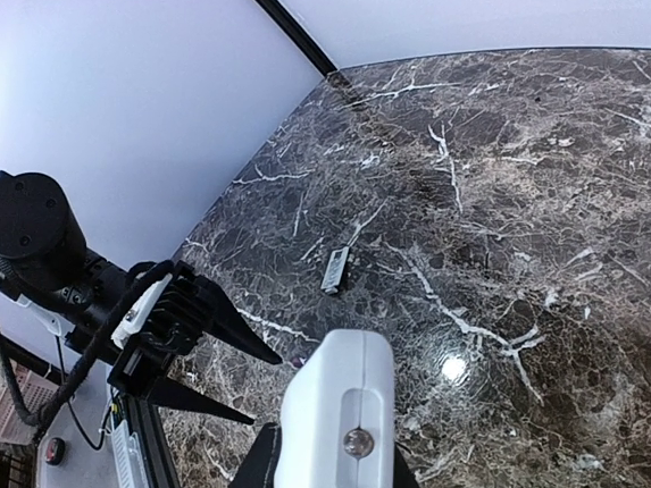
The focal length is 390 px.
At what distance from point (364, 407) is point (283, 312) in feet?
1.27

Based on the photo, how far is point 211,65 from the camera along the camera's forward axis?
0.78 meters

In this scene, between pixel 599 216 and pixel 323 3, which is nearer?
pixel 599 216

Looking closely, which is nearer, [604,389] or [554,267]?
[604,389]

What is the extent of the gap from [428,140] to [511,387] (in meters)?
0.32

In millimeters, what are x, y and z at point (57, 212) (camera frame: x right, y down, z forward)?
(-150, -17, 182)

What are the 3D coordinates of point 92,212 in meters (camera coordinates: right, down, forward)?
(-0.496, -0.066, 0.727)

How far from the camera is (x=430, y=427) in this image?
0.25 m

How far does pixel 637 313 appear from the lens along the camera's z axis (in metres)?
0.20

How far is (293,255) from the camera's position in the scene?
1.632 ft

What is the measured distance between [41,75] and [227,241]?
20.98 inches

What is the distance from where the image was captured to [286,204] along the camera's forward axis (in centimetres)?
59.7

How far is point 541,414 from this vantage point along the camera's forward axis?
20.7cm

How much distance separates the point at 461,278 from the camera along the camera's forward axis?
314 mm

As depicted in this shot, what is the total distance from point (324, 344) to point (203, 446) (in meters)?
0.40

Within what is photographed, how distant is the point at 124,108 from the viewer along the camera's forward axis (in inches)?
27.78

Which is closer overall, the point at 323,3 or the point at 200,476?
the point at 200,476
